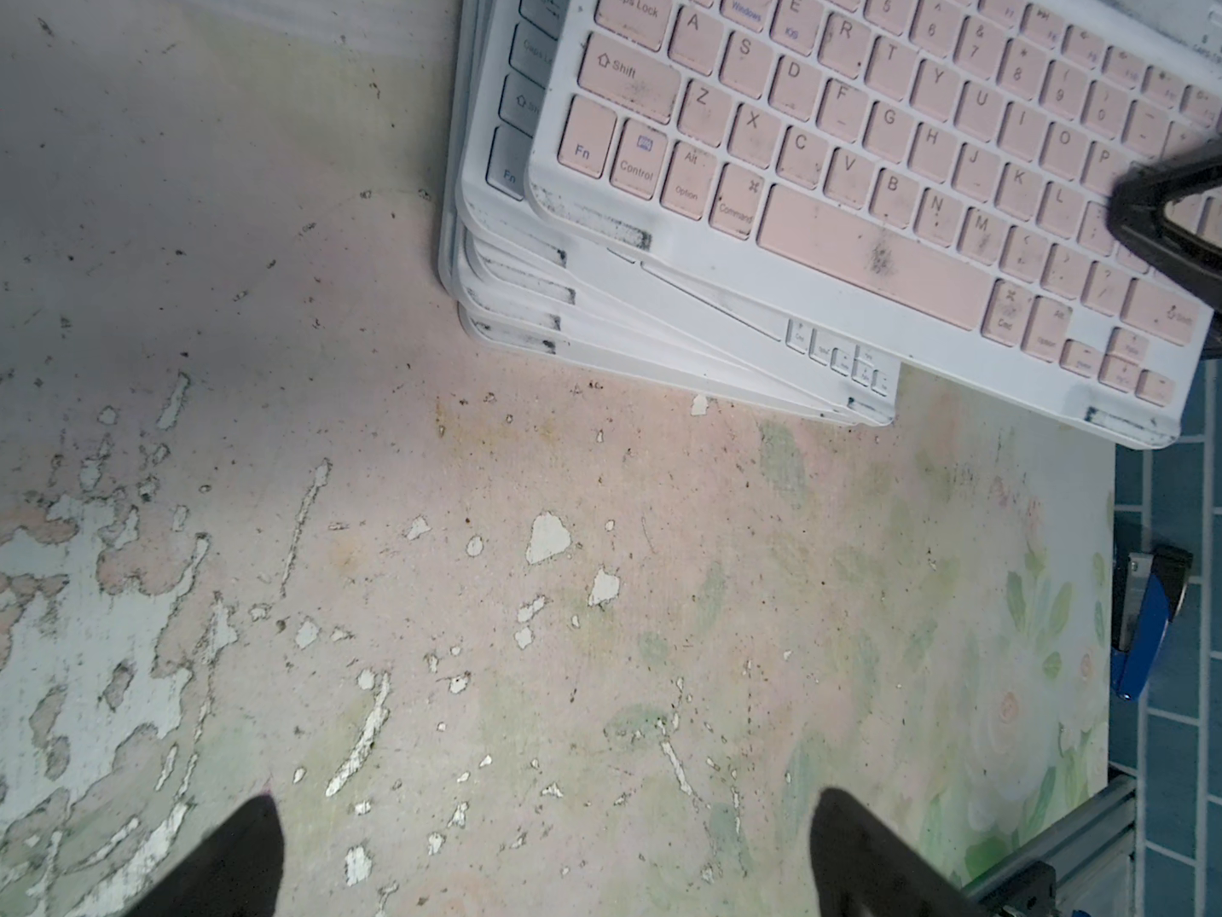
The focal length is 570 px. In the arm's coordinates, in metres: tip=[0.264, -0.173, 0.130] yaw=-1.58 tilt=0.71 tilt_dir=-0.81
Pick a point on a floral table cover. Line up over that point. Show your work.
Floral table cover: pixel (366, 503)
Spot straight below the gripper: (372, 621)
Gap right in the picture ≈ -0.002 m
Gap up in the picture ≈ 0.037 m
Picture right, in the arm's axes = (cos(yaw), sin(yaw)) = (cos(-1.58), sin(-1.58)) = (-0.009, -1.000)
Picture up, in the arm's axes = (-sin(yaw), cos(yaw)) = (1.000, -0.009)
Move = gap right × picture right + gap up × picture up = -0.002 × (-0.009, -1.000) + 0.037 × (1.000, -0.009) = (0.037, 0.002) m
New position = tip + move = (0.264, -0.173) + (0.037, 0.002) = (0.301, -0.171) m
Length of the move = √(0.037² + 0.002²) = 0.037 m
Lined up to begin with (within 0.02 m)? 0.037 ≥ 0.02, so no
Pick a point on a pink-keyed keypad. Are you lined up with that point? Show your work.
Pink-keyed keypad: pixel (854, 147)
Spot straight below the gripper: (372, 621)
Gap right in the picture ≈ 0.123 m
Gap up in the picture ≈ 0.142 m
Picture right, in the arm's axes = (cos(yaw), sin(yaw)) = (cos(-1.58), sin(-1.58)) = (-0.009, -1.000)
Picture up, in the arm's axes = (-sin(yaw), cos(yaw)) = (1.000, -0.009)
Move = gap right × picture right + gap up × picture up = 0.123 × (-0.009, -1.000) + 0.142 × (1.000, -0.009) = (0.141, -0.124) m
New position = tip + move = (0.264, -0.173) + (0.141, -0.124) = (0.405, -0.297) m
Length of the move = √(0.141² + (-0.124)²) = 0.188 m
Lined up (within 0.02 m)? 0.188 ≥ 0.02, so no
